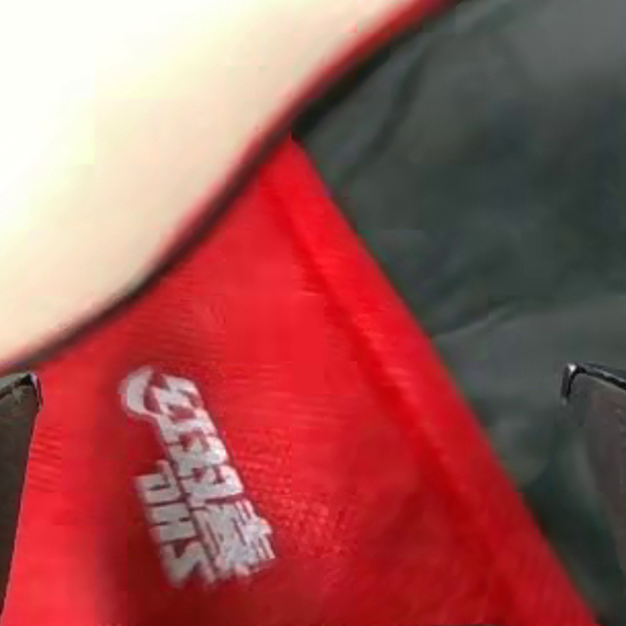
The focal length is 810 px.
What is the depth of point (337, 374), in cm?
13.8
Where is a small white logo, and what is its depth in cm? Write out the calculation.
Location: (196, 503)
Endpoints: (160, 372), (226, 579)
Span in the image = sqrt((226 - 160)**2 + (579 - 372)**2) = 217 px
Physical span ~ 3.7 cm
Depth = focal length * physical span / span in the image = 810 * 3.7 / 217 = 13.8 cm
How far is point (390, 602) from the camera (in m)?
0.118
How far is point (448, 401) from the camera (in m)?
0.130
